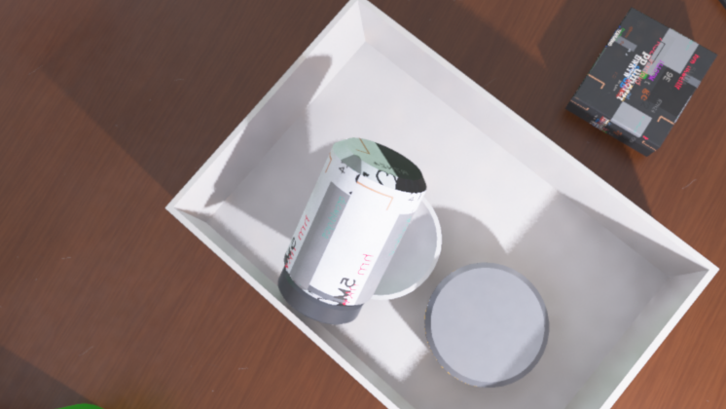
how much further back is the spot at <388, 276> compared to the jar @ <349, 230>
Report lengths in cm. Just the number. 9.7
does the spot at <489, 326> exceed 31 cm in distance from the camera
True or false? true
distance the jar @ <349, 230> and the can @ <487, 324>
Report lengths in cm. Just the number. 12.7
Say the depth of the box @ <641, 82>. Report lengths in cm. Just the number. 49.9
